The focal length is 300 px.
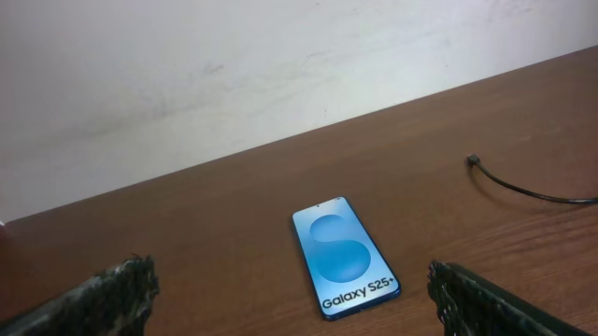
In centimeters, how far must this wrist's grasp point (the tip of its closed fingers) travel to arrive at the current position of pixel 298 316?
20.7

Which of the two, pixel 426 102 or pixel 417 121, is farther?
pixel 426 102

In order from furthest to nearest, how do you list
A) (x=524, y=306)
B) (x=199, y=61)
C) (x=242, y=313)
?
1. (x=199, y=61)
2. (x=242, y=313)
3. (x=524, y=306)

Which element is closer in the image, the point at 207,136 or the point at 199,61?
the point at 199,61

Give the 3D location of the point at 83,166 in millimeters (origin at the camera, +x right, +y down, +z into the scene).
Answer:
(-424, -4, 590)

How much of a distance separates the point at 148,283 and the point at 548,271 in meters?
0.308

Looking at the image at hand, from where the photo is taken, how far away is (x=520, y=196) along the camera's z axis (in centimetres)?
33.4

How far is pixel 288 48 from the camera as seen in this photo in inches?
21.76

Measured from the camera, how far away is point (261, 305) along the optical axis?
295 millimetres

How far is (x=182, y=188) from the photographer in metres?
0.555

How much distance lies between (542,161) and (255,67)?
46.1 centimetres

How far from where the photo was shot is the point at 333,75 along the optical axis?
1.930 ft

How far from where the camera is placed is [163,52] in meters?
0.523

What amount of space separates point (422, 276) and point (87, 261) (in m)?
0.443

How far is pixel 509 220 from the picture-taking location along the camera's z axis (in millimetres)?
309

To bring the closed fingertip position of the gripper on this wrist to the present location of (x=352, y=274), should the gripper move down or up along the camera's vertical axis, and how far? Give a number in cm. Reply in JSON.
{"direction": "down", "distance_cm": 6.8}

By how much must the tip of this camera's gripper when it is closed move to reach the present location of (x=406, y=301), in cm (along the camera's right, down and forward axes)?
(9.4, 8.2, 16.7)

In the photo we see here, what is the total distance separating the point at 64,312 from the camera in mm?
60

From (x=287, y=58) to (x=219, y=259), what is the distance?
14.83 inches

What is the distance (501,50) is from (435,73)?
146 millimetres

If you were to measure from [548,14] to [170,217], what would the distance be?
0.814 m

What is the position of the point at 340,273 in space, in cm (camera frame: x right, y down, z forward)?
(4.0, 10.3, 29.5)

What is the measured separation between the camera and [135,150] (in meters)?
0.591

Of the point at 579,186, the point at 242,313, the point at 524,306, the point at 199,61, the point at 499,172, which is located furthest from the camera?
the point at 199,61

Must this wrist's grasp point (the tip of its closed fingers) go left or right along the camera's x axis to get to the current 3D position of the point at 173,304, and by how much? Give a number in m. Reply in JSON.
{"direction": "left", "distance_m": 0.135}

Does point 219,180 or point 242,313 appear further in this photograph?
point 219,180

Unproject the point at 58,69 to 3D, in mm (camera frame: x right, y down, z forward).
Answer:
(-411, -169, 511)
